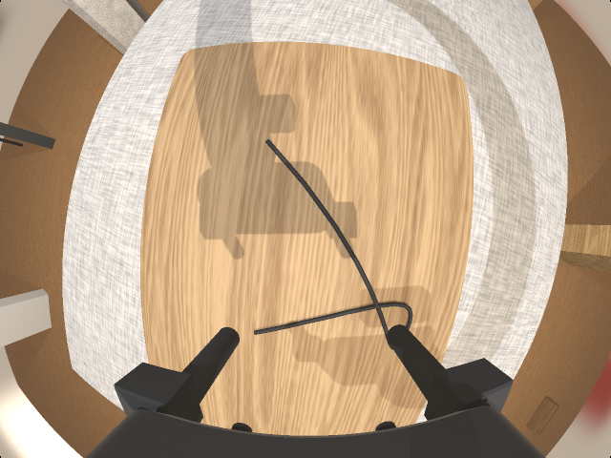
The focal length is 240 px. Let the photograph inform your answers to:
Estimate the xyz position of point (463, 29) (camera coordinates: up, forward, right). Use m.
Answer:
(0.306, 0.211, 0.242)

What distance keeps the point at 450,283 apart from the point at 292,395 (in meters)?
0.216

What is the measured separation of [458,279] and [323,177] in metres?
0.182

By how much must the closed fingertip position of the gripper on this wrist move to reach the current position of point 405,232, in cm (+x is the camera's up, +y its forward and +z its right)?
(5.8, 9.7, 9.4)

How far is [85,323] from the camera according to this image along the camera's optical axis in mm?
240

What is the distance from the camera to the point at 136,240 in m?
0.232

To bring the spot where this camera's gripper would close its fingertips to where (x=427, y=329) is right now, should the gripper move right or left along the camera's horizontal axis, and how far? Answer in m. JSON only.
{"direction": "right", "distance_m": 0.129}

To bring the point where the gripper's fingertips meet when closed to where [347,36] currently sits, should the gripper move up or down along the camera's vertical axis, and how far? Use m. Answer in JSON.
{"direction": "up", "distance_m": 0.296}

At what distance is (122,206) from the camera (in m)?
0.232

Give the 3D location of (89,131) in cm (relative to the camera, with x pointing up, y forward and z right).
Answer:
(15.1, 23.4, -33.3)

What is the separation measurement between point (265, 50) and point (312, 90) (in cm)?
8.4

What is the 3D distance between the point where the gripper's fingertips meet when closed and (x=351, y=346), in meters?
0.126

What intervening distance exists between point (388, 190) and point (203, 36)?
31.2cm

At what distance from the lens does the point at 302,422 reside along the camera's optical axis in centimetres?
22.7

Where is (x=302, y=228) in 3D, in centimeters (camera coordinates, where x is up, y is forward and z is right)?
(0.0, 22.2, -0.3)

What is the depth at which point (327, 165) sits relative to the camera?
220mm

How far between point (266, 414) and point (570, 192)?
6.817 feet

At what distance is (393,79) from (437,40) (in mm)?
121

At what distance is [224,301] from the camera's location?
0.226 metres

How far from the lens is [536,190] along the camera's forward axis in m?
0.212

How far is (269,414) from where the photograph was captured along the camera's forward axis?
0.747 feet

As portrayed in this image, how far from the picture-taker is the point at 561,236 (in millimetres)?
211
